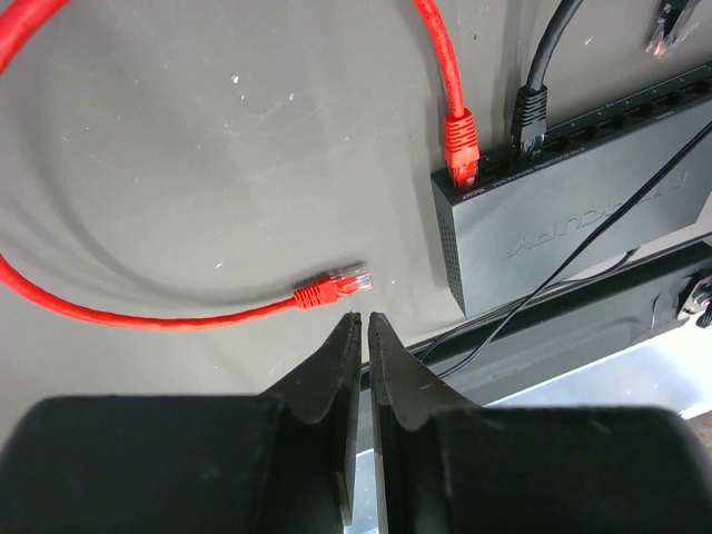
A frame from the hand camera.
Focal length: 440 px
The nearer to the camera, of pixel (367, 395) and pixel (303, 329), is pixel (303, 329).
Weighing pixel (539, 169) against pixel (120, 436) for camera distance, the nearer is pixel (120, 436).
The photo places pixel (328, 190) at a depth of 0.20 meters.
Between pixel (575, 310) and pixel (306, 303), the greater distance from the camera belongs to pixel (575, 310).
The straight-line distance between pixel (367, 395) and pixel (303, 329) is 0.12 meters.
